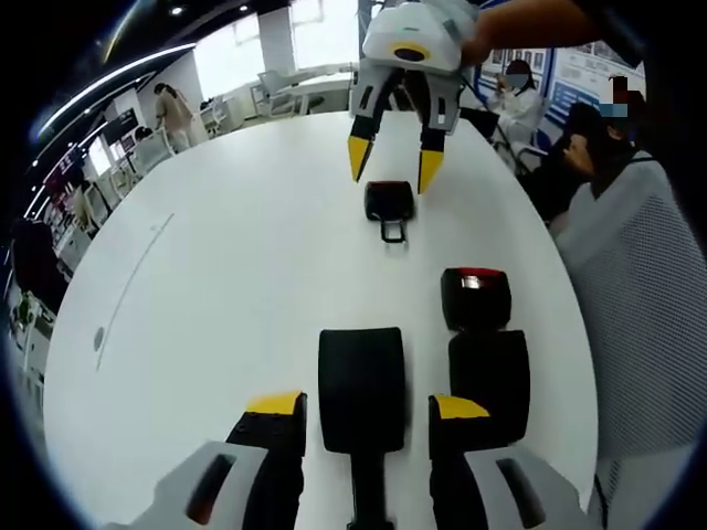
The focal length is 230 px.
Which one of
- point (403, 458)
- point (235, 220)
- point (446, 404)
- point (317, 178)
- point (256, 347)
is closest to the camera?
point (446, 404)

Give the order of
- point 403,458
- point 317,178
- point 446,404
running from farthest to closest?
point 317,178
point 403,458
point 446,404

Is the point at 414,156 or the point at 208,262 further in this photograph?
the point at 414,156

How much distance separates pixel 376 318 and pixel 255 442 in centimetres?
12.9

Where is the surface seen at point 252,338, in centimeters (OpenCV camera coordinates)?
(-8.9, 4.7, 17.0)

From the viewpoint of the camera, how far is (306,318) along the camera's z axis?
7.03 inches

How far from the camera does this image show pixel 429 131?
183 mm

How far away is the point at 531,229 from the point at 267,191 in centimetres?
34.6

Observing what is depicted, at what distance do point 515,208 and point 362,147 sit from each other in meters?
0.21

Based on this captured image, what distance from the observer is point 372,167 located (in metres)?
0.30

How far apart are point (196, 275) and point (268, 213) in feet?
0.37

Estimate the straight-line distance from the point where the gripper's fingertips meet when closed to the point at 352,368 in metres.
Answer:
0.02

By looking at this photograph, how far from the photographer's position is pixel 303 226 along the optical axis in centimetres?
23.7

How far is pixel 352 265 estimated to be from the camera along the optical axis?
0.21m

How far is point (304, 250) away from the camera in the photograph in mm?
218

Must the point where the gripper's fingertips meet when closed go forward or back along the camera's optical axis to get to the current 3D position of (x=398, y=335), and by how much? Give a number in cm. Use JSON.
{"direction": "forward", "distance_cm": 2.5}

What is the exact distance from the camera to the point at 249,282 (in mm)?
201

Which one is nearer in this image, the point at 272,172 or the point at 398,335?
the point at 398,335

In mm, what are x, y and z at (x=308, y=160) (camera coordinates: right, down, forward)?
(-85, -188, 327)

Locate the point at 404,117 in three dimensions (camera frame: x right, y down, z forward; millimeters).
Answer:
(100, -386, 452)

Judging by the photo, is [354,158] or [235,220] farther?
[235,220]

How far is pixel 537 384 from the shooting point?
5.32 inches

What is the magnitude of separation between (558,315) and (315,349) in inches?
8.84

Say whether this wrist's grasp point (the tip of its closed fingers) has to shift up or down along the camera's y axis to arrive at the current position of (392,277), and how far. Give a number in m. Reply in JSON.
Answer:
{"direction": "up", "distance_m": 0.060}

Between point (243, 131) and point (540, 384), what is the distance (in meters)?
0.80

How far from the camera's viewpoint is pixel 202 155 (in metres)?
0.45

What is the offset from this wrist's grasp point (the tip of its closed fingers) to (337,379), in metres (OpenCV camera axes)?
(-0.018, -0.002, 0.008)
